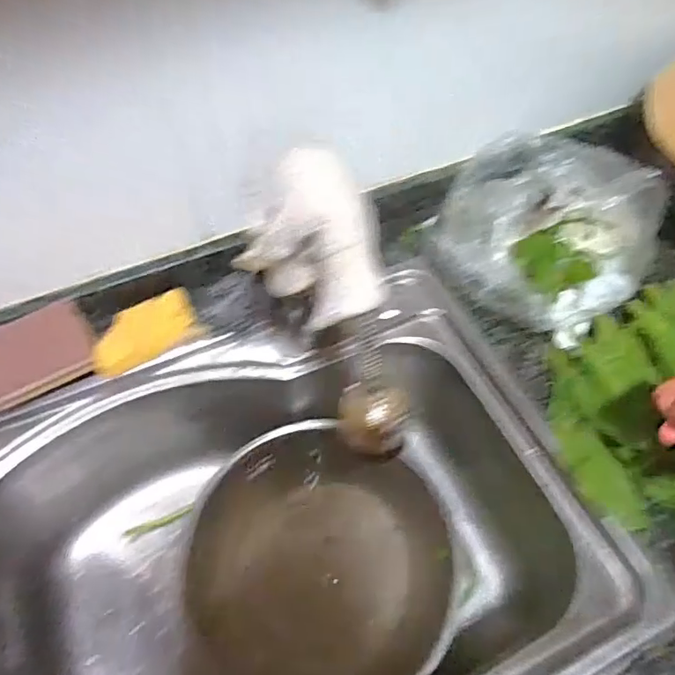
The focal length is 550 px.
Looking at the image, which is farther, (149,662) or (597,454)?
(149,662)

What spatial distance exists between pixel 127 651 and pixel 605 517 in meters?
0.51

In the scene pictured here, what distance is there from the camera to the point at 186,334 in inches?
23.67

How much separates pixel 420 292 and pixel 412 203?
117mm

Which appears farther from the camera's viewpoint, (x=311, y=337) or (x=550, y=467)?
(x=311, y=337)

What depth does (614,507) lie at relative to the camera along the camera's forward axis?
1.603ft

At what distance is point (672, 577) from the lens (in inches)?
18.10

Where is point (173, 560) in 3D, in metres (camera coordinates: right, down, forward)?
(-0.196, 0.266, 0.664)

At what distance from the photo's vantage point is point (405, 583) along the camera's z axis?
632 millimetres

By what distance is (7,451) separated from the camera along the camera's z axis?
530mm

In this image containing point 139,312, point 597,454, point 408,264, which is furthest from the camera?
point 408,264

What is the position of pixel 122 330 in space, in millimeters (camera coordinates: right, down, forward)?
(-226, -8, 572)

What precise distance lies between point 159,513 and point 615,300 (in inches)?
22.90

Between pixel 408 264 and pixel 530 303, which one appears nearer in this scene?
pixel 530 303

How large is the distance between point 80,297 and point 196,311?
0.393ft

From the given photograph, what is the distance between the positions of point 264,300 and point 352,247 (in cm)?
28.9

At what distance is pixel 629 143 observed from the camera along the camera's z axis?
0.72 meters

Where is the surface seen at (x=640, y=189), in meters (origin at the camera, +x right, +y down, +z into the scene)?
(0.285, -0.140, 0.511)

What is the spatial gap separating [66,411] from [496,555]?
0.49 metres

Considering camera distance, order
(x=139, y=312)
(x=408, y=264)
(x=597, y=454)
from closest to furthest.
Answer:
(x=597, y=454), (x=139, y=312), (x=408, y=264)

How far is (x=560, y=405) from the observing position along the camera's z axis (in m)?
0.53

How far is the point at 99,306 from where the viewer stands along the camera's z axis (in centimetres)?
57.7

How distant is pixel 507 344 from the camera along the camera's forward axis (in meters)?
0.59
